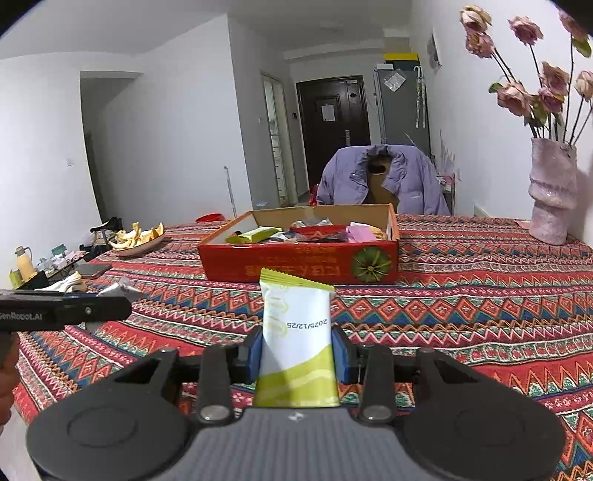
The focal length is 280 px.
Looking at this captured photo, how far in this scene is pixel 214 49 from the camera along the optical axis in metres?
2.241

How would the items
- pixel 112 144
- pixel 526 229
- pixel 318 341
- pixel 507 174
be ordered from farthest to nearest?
pixel 112 144 → pixel 507 174 → pixel 526 229 → pixel 318 341

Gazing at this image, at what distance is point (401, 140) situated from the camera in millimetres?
2655

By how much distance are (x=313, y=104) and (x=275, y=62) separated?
3.656ft

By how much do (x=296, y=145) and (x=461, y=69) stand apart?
11.770 ft

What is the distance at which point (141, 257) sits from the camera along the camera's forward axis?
26.02 inches

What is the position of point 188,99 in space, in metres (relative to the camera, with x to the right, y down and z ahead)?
(-1.271, -1.962, 2.586)

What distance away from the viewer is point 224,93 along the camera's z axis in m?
2.484

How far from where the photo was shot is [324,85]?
4.032 metres

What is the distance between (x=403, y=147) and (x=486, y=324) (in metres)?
1.124

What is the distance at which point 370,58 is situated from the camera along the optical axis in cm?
353.5

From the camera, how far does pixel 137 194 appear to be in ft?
11.115

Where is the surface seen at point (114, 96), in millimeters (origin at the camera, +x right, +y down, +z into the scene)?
(-2674, -2492, 2750)

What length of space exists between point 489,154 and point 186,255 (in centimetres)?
138.6

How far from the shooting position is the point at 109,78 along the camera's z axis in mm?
2456

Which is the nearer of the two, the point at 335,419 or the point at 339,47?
the point at 335,419

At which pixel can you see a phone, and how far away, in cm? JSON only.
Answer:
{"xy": [95, 270], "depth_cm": 59.8}

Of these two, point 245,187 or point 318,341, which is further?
point 245,187
